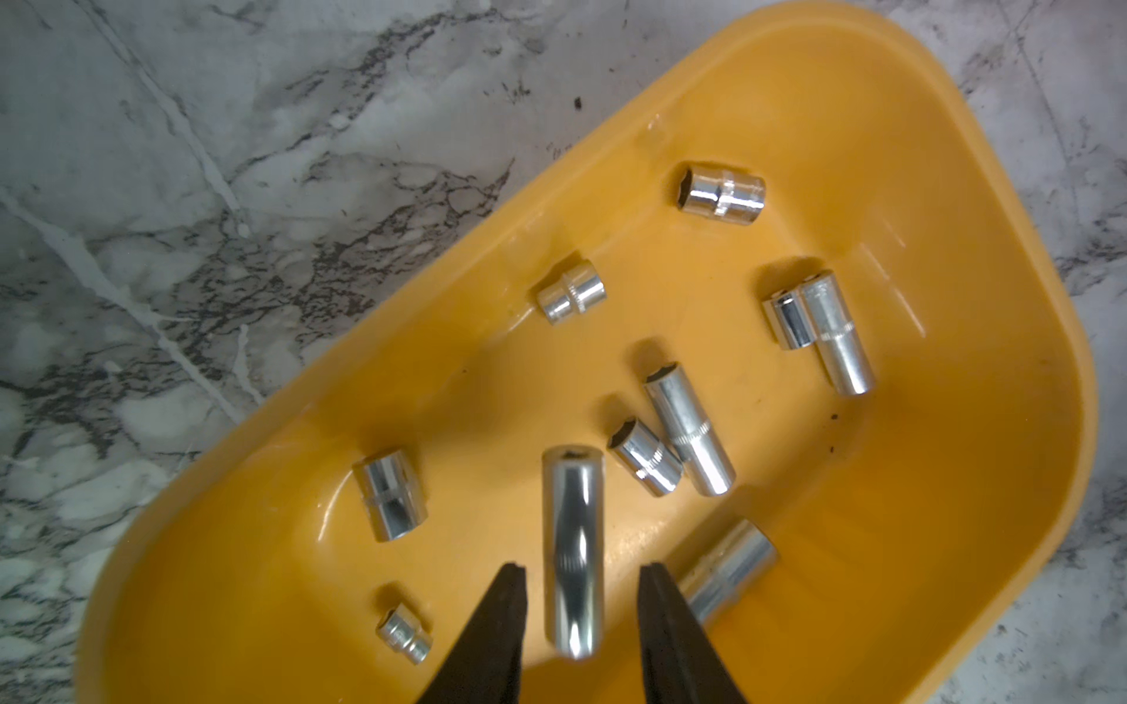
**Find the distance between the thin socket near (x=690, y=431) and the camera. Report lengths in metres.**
0.142 m

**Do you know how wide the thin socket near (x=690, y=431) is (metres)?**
0.016 m

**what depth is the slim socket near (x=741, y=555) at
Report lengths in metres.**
0.149 m

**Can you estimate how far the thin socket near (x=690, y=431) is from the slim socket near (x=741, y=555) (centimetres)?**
5.0 cm

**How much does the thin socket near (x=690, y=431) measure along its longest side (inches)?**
2.0 in

